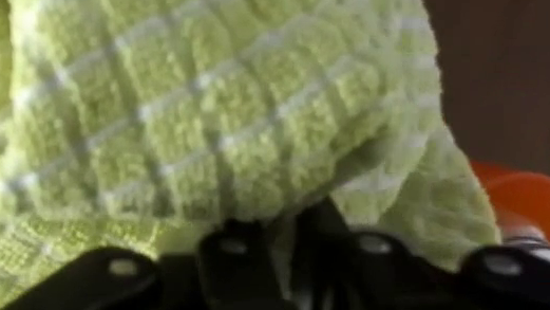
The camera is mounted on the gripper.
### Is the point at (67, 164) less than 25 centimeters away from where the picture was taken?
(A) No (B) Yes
(B) Yes

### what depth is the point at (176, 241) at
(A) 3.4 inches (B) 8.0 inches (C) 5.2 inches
(C) 5.2 inches

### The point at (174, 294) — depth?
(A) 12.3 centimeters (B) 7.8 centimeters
(A) 12.3 centimeters

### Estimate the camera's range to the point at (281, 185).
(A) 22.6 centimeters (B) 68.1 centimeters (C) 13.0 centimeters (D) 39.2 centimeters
(C) 13.0 centimeters

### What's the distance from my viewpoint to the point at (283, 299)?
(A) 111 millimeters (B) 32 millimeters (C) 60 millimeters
(A) 111 millimeters

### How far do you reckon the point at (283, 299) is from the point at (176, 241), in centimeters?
2.9 centimeters

